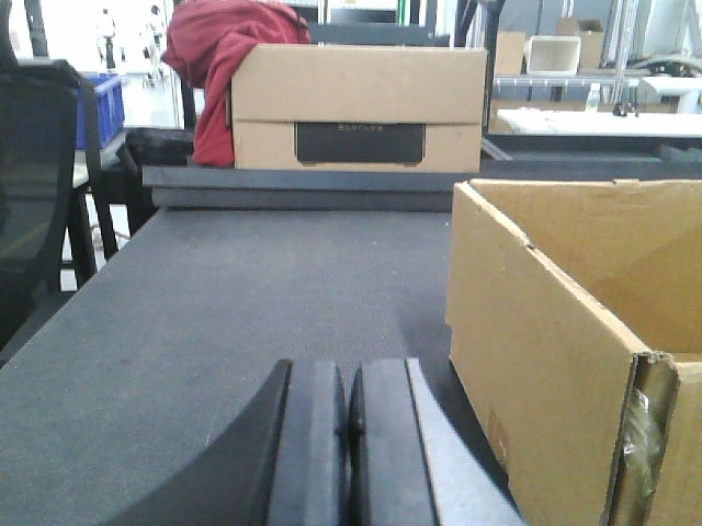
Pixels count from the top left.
Q: From where this photo was taken, how far away is the point at [281, 427]? I need it in centimeters. Leave out the unit.
A: 8.1
Q: Compare the depth of the point at [448, 436] and the point at [200, 192]; which is closer to the camera?
A: point at [448, 436]
Q: The point at [295, 503] — depth? I need it in centimeters. Leave out the unit.
A: 6.5
Q: Check the photo: how much farther is the point at [352, 302] than the point at [648, 232]? I need it in centimeters. Leave out the unit.
A: 15.6
Q: What depth would a depth sensor at the camera report for the point at [140, 390]? I need it in centimeters. Leave out the unit.
A: 51.0
